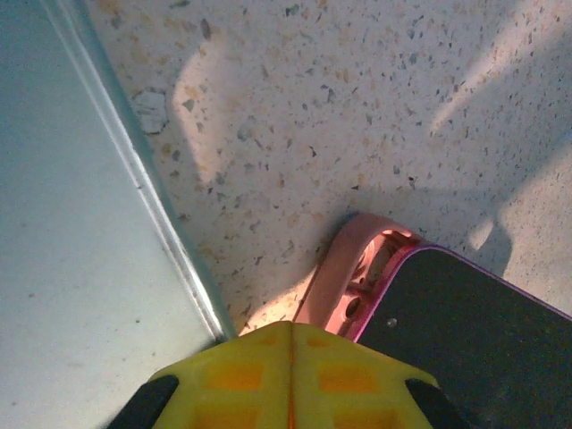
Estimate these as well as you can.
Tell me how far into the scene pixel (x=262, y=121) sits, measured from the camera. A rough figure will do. 0.08m
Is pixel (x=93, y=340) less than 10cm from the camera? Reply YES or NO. YES
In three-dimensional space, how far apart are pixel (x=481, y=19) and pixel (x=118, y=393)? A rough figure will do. 0.16m
